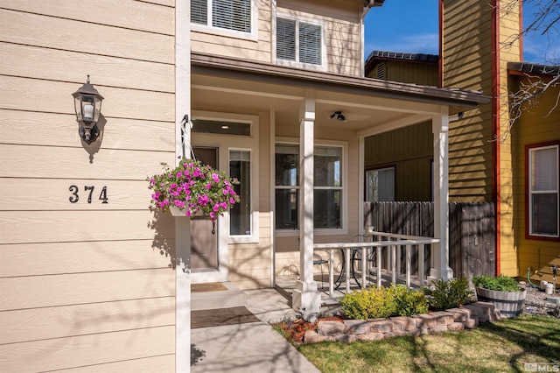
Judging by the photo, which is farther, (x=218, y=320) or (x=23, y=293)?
(x=218, y=320)

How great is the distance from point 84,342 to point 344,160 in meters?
5.55

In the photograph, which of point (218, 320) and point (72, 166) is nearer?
point (72, 166)

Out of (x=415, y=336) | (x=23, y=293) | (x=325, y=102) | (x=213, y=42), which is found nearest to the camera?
(x=23, y=293)

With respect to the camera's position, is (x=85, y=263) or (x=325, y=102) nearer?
(x=85, y=263)

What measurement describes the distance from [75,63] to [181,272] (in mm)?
1568

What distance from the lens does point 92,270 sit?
7.82ft

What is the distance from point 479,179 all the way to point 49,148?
714 cm

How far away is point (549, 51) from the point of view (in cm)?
434

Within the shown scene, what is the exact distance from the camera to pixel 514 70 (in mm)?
6707

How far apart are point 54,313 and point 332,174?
5.46m

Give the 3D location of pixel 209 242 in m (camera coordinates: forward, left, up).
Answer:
(5.64, 1.08, -0.86)

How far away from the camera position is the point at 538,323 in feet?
14.9

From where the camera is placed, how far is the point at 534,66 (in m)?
6.25

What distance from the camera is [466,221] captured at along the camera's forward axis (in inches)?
246

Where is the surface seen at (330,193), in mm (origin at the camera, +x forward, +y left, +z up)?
(7055, -969, -143)

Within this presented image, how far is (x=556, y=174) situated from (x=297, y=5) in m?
5.36

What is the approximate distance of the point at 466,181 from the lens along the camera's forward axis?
742 centimetres

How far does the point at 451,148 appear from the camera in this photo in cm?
782

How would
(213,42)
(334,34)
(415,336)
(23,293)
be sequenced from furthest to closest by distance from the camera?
(334,34) → (213,42) → (415,336) → (23,293)

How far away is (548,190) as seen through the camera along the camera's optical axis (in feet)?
20.6

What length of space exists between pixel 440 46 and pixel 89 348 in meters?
8.66

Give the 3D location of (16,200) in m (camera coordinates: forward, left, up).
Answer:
(2.25, 1.62, -0.09)
